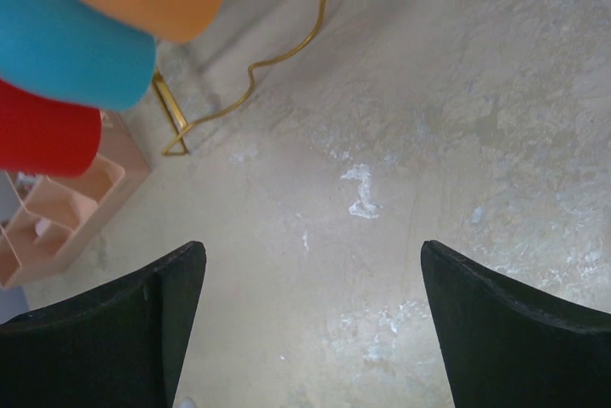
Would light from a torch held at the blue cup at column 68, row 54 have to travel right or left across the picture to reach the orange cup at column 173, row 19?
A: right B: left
A

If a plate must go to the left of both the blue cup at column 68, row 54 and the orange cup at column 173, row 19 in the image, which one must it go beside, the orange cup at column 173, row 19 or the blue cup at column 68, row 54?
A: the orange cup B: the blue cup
B

